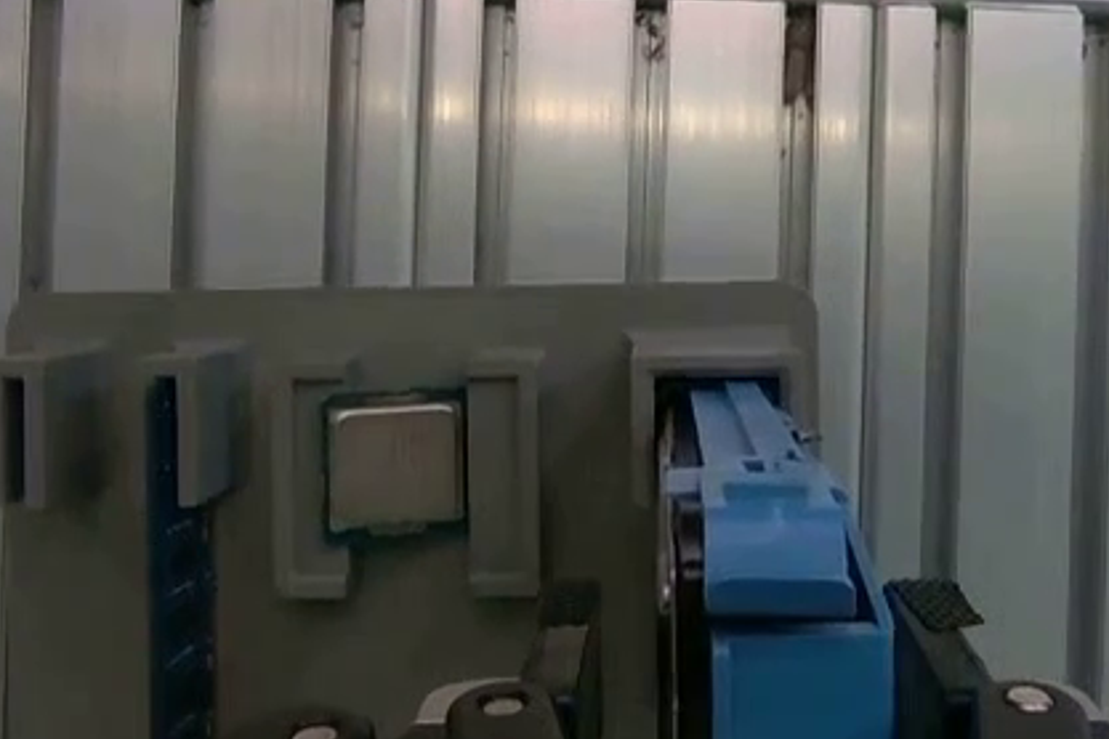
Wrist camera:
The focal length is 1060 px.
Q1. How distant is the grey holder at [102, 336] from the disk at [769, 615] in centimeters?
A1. About 21.3 cm.

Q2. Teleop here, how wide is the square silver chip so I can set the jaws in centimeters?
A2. About 3.4 cm.

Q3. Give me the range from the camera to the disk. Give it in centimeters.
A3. About 12.4 cm.

